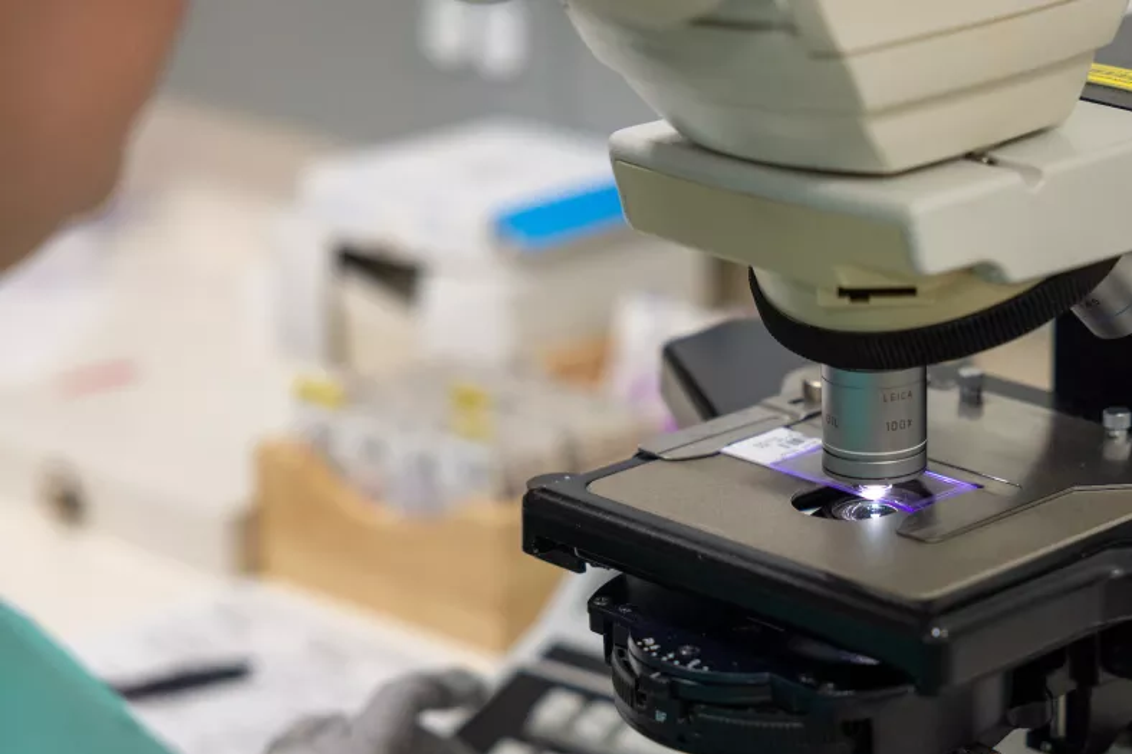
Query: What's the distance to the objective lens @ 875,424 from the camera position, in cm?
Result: 113
